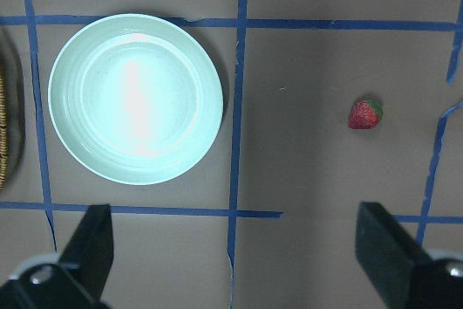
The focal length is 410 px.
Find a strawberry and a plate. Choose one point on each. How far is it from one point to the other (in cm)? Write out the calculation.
Strawberry: pixel (366, 113), depth: about 44.4 cm
Plate: pixel (136, 90), depth: about 47.1 cm
Difference in the image plane: about 25.7 cm
Depth difference = 47.1 - 44.4 = 2.7 cm
Straight-line distance = sqrt(difference in the image plane^2 + depth difference^2) = sqrt(25.7^2 + 2.7^2) = 25.8 cm
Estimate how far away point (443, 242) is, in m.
0.516
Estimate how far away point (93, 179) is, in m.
0.511
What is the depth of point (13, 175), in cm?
51.5
